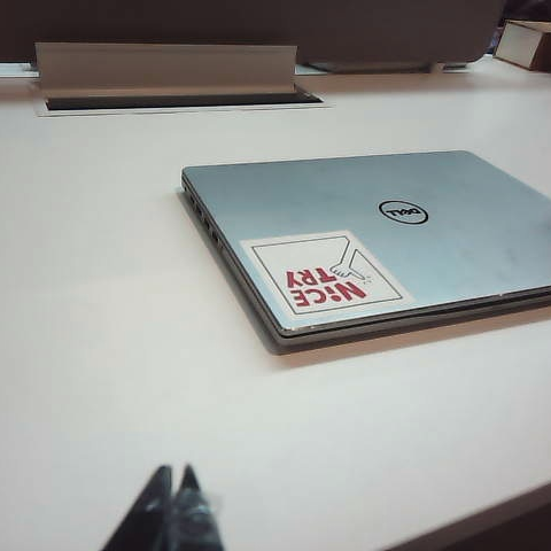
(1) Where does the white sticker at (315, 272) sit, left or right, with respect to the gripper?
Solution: right
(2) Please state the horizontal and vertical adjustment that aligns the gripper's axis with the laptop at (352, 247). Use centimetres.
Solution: 10 to the right and 9 down
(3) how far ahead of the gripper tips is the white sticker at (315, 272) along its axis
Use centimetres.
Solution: 24
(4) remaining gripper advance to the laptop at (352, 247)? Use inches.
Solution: 11
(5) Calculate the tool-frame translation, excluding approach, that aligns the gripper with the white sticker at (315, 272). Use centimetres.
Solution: 7 to the right and 9 down
